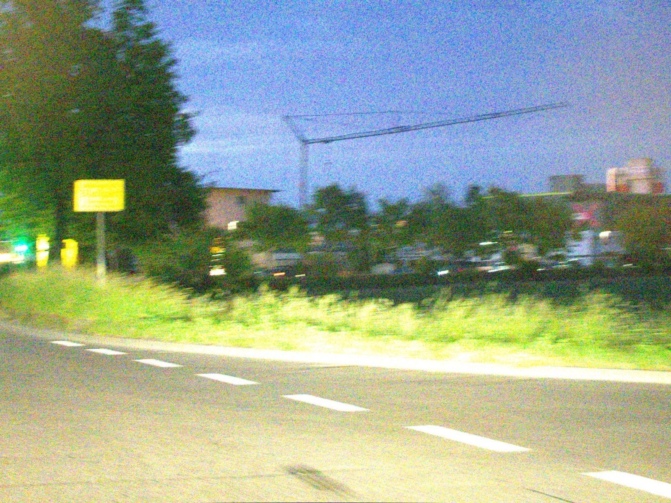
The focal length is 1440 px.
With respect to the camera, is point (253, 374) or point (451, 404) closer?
point (451, 404)

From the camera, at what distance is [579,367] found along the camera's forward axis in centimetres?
1570

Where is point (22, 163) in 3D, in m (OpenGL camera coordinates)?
(-8.61, 2.42, -39.44)

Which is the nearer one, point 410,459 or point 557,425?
point 410,459

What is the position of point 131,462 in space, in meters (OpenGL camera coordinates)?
(-1.43, -1.47, -10.06)

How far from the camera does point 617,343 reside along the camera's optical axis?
1764 cm

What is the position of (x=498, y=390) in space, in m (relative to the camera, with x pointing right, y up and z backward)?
(1.66, -1.41, -14.70)

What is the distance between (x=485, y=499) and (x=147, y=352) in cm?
1398

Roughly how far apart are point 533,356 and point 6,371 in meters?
6.80

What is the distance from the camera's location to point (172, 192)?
44874mm

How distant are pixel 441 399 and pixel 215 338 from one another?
794cm

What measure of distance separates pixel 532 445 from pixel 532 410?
7.99ft

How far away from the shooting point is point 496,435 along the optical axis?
36.6 feet

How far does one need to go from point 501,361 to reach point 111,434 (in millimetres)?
6076

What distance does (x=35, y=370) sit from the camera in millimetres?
18366

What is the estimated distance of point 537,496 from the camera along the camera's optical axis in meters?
8.37

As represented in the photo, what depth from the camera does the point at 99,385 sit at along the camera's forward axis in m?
16.0

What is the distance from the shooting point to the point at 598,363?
51.6 feet

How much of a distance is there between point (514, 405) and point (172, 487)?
517cm

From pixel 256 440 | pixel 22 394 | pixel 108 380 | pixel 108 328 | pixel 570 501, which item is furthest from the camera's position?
pixel 108 328

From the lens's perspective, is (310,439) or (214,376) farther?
(214,376)

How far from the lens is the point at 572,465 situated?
9.48 meters

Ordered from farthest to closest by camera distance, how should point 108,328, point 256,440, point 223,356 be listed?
point 108,328 → point 223,356 → point 256,440
